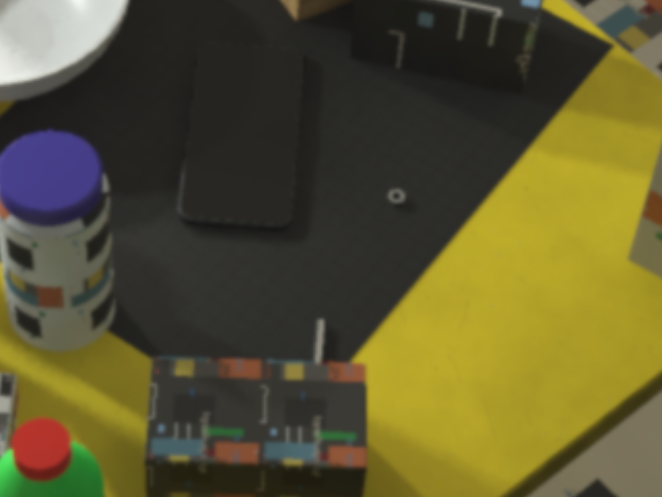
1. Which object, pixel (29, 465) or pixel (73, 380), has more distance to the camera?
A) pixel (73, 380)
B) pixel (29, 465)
A) pixel (73, 380)
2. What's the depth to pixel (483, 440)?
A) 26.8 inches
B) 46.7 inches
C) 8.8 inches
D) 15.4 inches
B) 46.7 inches
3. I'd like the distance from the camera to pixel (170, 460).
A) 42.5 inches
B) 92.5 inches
A) 42.5 inches
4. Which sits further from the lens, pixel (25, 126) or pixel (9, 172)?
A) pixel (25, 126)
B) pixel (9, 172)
A) pixel (25, 126)
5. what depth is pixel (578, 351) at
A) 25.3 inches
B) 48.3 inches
B) 48.3 inches
